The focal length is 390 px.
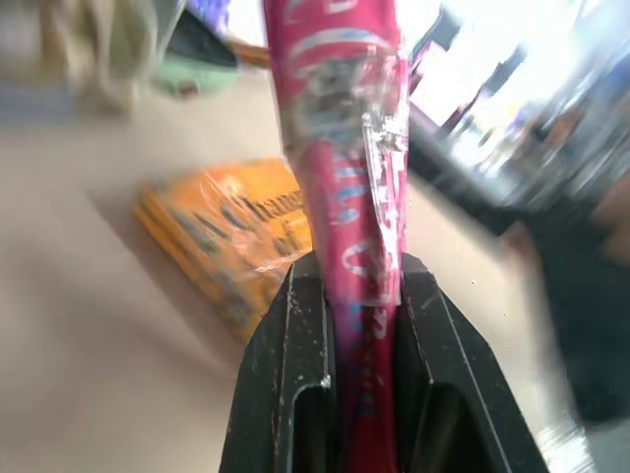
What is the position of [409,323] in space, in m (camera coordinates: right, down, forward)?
(0.016, 0.014, 0.064)

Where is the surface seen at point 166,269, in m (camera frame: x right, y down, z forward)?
(-0.096, 0.021, 0.253)

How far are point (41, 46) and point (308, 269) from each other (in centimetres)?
25.5

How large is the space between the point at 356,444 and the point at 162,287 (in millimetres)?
203

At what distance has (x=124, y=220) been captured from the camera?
0.861 ft

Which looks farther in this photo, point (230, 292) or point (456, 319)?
point (230, 292)

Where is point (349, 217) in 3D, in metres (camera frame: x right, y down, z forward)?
(0.006, -0.003, 0.067)

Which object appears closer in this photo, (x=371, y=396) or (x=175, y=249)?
(x=371, y=396)

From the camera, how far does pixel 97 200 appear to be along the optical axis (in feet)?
0.855

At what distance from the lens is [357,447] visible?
6.6 cm

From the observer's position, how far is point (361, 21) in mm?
71

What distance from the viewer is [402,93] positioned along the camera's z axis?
7.3 centimetres

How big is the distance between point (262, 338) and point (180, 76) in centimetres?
39.1

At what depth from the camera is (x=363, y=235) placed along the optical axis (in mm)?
67

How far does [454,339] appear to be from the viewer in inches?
2.40

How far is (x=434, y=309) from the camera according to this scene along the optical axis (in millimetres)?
67

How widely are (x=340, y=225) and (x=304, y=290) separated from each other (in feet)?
0.047

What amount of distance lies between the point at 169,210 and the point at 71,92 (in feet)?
0.353

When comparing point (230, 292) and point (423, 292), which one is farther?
point (230, 292)

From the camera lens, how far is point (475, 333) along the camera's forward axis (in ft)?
0.207

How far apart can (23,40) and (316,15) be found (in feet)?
0.779
